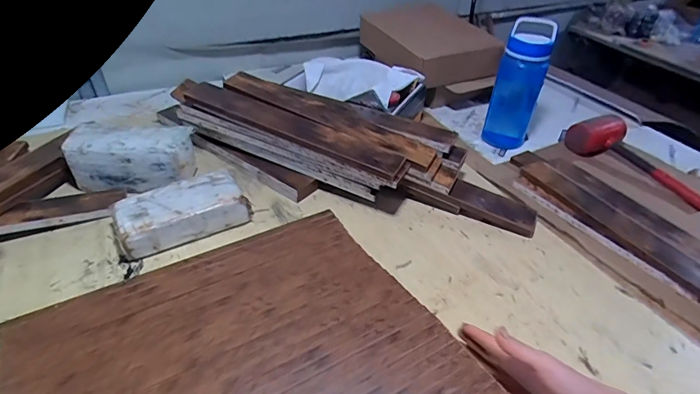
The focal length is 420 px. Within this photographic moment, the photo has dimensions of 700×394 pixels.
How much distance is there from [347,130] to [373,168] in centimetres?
11.6

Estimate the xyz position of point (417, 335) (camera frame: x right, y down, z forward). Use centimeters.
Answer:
(8.3, 17.1, 51.6)

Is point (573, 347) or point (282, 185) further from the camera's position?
point (282, 185)

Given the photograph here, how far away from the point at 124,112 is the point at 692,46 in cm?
215.9

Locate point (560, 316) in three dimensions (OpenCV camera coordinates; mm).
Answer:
(314, 179, 624)

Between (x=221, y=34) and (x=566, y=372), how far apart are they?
128.0 cm

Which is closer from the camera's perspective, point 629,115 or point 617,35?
point 629,115

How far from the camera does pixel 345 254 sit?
625 millimetres

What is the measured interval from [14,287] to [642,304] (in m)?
0.965

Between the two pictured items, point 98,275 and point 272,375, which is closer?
point 272,375

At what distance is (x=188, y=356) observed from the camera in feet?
1.601

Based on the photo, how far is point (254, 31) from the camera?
55.62 inches

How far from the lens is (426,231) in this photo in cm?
76.7

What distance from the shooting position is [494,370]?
0.521 metres

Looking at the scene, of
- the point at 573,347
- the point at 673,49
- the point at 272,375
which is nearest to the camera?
the point at 272,375

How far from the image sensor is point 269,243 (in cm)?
64.0

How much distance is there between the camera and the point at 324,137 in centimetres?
77.0

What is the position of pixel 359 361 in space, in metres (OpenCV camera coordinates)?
(0.011, 0.192, 0.487)

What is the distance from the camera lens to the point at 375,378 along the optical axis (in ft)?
1.548

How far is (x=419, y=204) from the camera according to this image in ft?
2.737

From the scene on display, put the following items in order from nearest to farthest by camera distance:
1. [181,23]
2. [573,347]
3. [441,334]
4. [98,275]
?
[441,334] < [573,347] < [98,275] < [181,23]

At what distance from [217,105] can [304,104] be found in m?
0.173

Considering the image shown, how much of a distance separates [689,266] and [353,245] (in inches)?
21.73
